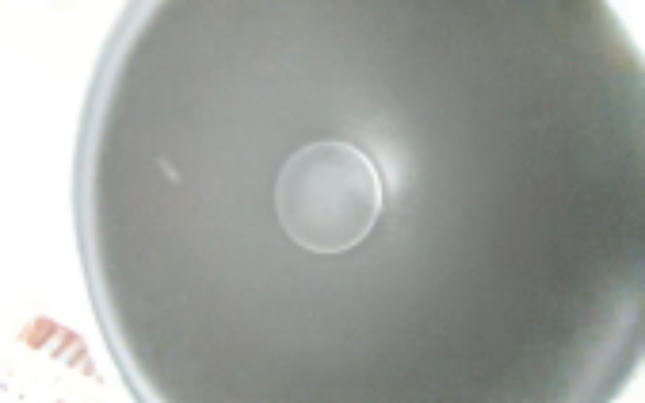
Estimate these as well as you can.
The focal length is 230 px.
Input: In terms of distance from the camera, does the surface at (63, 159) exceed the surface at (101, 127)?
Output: yes
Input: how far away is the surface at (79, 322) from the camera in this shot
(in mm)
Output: 136
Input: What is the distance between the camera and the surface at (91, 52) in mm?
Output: 128
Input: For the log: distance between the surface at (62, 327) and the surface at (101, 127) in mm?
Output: 166
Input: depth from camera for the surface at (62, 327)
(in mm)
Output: 136
